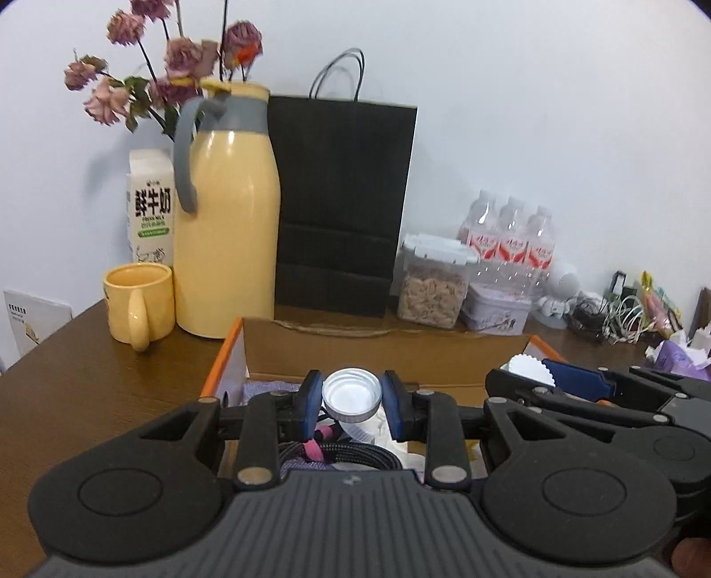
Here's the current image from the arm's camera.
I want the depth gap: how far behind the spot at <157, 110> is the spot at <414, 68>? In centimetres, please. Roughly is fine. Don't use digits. eight centimetres
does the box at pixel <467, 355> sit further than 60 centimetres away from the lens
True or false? false
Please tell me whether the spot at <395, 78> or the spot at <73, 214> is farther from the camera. the spot at <73, 214>
